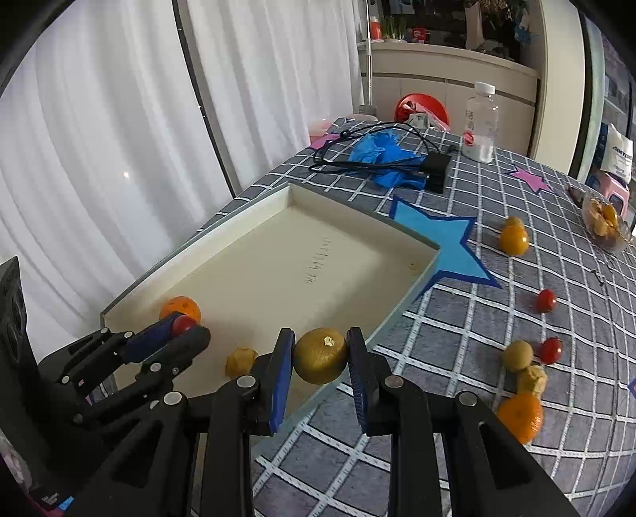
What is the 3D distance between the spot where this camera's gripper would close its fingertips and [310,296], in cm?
8.5

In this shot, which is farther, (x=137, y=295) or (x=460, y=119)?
(x=460, y=119)

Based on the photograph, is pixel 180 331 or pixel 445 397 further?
pixel 180 331

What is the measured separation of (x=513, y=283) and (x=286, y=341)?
0.225 meters

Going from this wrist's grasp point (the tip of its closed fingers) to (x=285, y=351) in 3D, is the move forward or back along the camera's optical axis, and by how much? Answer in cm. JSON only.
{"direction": "back", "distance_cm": 3.0}

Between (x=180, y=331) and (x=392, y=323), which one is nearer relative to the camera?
(x=180, y=331)

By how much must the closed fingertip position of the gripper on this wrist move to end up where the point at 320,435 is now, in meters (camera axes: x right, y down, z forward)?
(-0.001, 0.074, 0.009)

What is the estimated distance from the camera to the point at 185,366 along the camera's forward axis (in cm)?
12.5

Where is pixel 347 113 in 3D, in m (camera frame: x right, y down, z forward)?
(0.165, -0.972, 1.279)

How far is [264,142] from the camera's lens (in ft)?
2.399

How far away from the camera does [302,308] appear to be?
0.676 ft

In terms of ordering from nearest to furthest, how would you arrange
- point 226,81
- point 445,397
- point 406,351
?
point 445,397 < point 406,351 < point 226,81

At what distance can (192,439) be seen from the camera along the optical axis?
6.0 centimetres

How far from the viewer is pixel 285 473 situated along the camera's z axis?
0.121 metres

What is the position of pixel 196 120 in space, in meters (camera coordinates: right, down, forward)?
(-0.327, -0.397, 0.494)

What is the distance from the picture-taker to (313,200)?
0.283 metres

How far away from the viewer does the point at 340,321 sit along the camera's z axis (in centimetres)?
19.3

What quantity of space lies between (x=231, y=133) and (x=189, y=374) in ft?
2.253

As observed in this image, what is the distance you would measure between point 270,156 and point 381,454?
2.840 ft

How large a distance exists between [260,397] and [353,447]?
0.101 metres

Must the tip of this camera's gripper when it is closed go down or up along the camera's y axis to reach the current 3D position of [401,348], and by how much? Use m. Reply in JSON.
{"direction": "down", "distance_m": 0.022}

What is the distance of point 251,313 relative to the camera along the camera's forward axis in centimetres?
20.9

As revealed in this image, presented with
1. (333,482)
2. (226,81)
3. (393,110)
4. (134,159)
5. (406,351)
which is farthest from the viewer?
(393,110)

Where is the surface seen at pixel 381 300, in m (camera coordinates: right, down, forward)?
(0.051, 0.024, 0.200)

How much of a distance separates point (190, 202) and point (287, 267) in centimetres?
51.5

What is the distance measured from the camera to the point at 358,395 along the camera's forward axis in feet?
0.256

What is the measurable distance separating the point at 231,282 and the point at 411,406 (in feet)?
0.692
